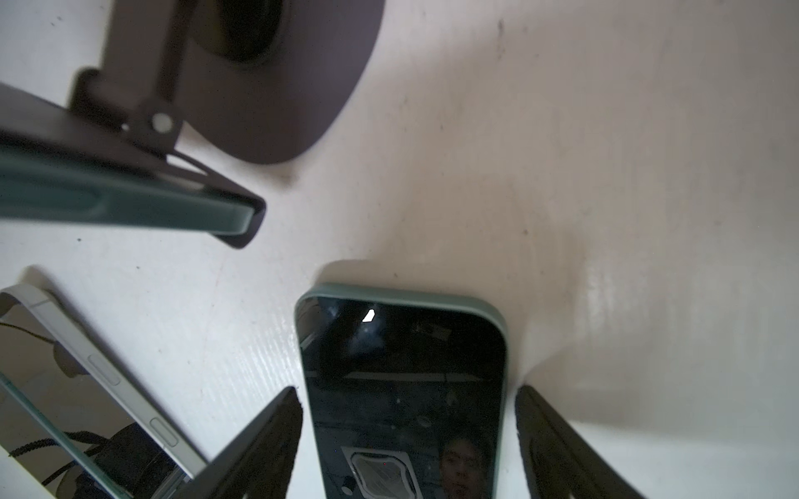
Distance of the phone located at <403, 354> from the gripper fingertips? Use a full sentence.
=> The gap from the gripper tips to the phone located at <403, 354> is around 0.016m.
